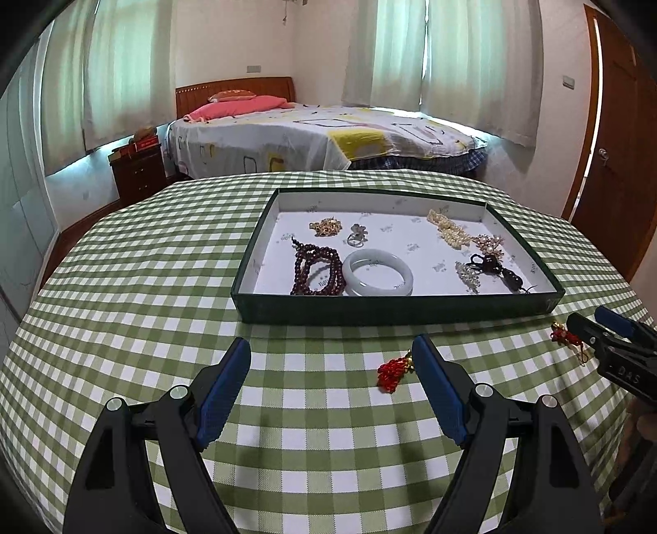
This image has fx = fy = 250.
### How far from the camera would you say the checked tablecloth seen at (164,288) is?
about 223 millimeters

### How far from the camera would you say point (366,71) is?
about 1585 millimeters

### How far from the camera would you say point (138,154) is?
about 1349 millimeters

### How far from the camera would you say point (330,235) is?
about 300 millimeters

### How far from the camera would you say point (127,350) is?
about 160 millimeters

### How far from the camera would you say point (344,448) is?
about 125 millimeters

